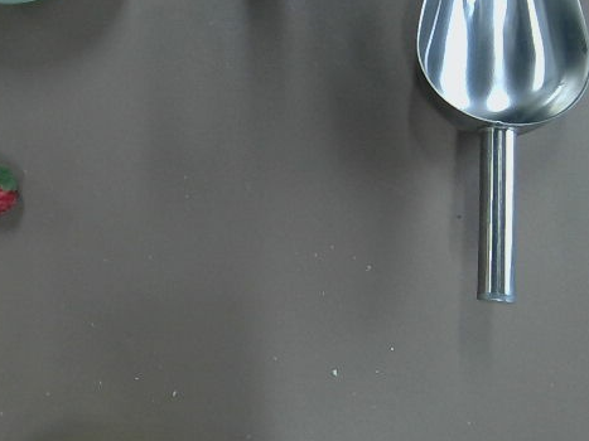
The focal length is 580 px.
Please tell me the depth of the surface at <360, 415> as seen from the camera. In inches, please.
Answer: Around 14.0 inches.
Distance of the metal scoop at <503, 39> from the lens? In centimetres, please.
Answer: I'd say 34.9 centimetres.
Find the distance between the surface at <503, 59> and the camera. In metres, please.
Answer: Somewhere near 0.347 metres.
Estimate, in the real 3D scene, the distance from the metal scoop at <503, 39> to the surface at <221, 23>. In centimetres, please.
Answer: The distance is about 17.4 centimetres.
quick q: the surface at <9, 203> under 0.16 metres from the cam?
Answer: No.
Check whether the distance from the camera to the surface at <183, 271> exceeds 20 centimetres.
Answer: Yes.
